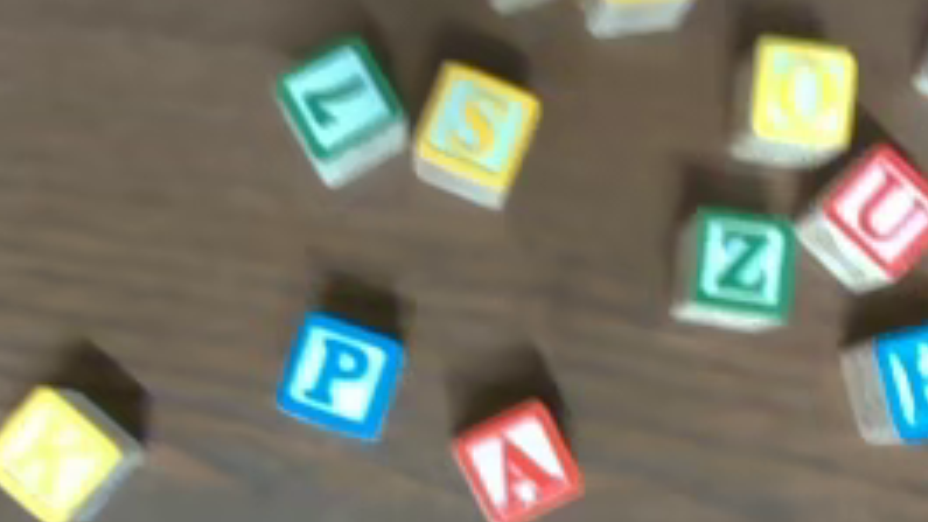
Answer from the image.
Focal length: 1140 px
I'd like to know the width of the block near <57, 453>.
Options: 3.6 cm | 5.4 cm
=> 3.6 cm
